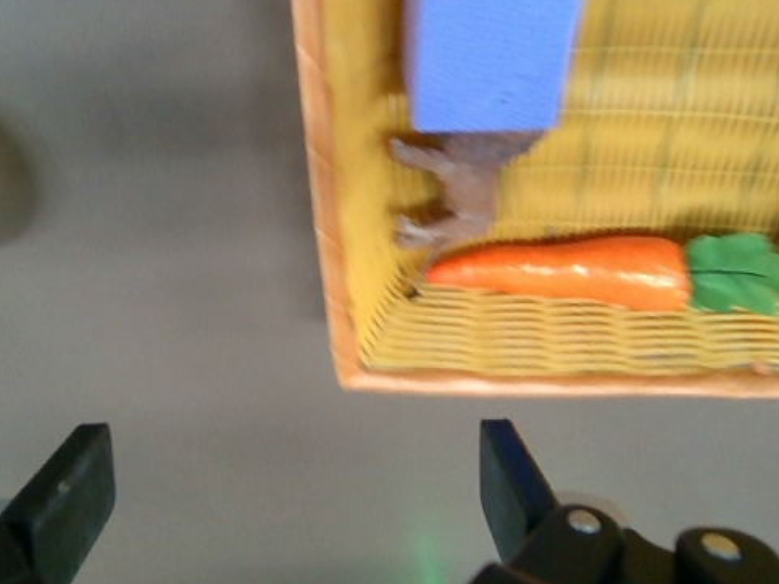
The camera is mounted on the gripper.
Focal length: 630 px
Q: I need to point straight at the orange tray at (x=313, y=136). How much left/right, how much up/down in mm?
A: Right 1 mm and up 76 mm
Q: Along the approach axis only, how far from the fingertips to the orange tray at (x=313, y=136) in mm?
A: 107 mm
